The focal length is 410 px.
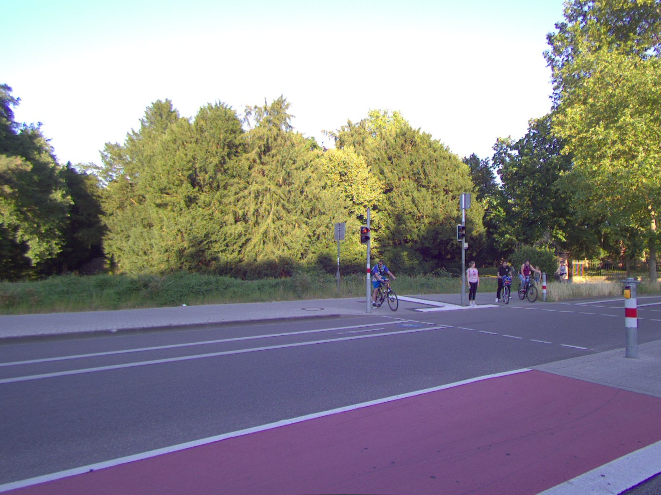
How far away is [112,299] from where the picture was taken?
14.3 m

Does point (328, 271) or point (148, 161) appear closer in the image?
point (328, 271)

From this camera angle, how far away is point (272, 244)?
114 ft

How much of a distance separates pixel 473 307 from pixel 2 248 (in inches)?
1979

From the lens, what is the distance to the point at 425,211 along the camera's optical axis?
37.4 m

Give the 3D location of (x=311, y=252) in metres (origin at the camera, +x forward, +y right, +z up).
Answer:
(33.90, -1.57, -0.43)

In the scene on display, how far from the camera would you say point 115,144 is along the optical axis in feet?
150

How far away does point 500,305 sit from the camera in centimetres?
1501

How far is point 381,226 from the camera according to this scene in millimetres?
39652

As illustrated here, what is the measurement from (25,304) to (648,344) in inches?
651

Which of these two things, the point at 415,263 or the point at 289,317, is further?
the point at 415,263

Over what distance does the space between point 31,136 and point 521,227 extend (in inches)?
1977

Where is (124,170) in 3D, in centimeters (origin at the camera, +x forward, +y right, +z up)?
(4048, -1986, 715)

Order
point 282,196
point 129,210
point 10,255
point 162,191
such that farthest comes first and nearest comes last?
point 10,255, point 129,210, point 282,196, point 162,191

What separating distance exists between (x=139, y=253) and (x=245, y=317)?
2910 cm

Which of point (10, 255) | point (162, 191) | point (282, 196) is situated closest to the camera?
point (162, 191)

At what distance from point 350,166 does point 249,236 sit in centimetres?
1167

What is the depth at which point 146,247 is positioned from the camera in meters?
33.8

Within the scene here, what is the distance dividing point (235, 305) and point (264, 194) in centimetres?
2198

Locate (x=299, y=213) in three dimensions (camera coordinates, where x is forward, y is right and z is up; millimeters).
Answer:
(35190, -2608, 2798)

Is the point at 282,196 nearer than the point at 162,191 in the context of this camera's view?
No

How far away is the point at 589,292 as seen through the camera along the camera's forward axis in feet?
61.8

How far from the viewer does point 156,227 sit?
33788 millimetres
